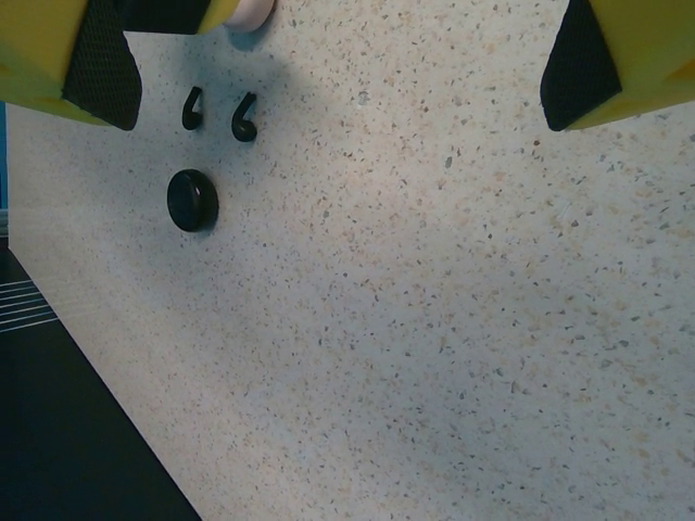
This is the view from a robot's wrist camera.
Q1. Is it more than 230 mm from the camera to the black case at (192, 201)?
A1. yes

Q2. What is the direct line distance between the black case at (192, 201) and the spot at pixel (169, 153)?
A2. about 75 mm

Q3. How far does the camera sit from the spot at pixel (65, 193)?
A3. about 526 mm

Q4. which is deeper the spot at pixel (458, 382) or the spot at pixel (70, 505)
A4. the spot at pixel (70, 505)

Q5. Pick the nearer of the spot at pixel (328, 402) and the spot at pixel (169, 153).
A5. the spot at pixel (328, 402)

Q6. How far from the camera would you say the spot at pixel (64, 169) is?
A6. about 518 mm

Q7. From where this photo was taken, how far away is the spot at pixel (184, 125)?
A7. about 327 mm

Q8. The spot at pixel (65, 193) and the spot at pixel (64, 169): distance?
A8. about 30 mm

